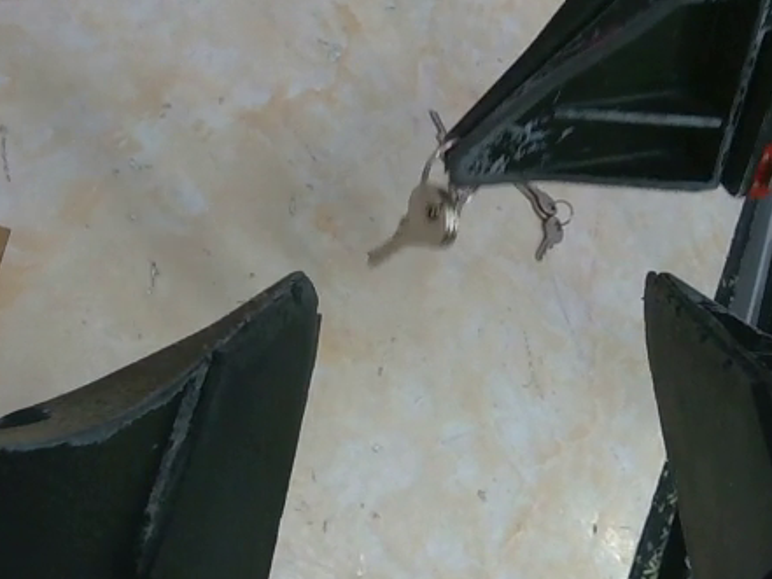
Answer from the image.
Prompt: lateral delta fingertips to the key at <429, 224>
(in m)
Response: Left by 0.016m

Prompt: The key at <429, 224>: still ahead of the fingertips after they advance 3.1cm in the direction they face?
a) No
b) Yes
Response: b) Yes

